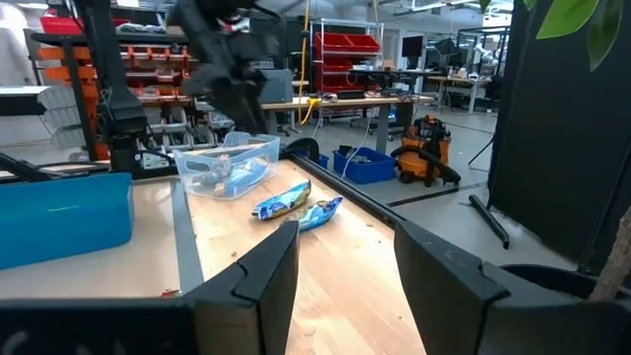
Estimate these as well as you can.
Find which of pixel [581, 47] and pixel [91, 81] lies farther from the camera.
Pixel [91, 81].
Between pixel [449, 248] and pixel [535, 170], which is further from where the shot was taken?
Pixel [535, 170].
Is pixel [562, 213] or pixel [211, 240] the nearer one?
Pixel [211, 240].
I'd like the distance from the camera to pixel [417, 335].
0.30 m.
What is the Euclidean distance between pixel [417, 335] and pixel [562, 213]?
2.05 m.
